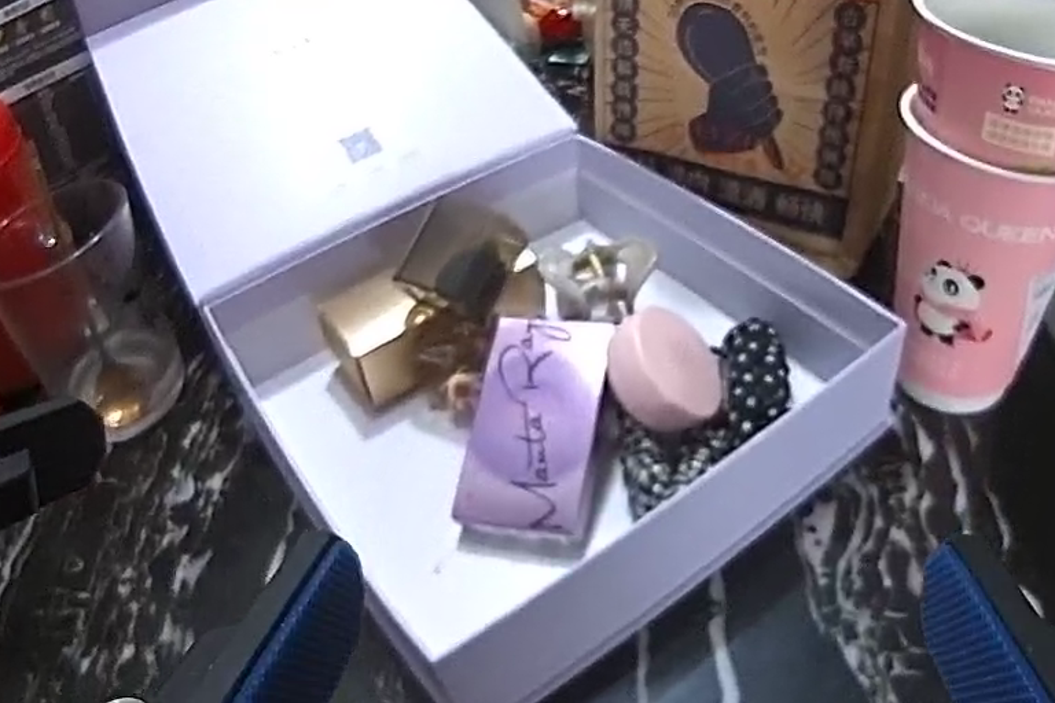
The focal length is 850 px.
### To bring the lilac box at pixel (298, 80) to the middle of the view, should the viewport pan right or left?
left

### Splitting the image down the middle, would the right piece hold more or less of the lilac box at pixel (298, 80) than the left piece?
less

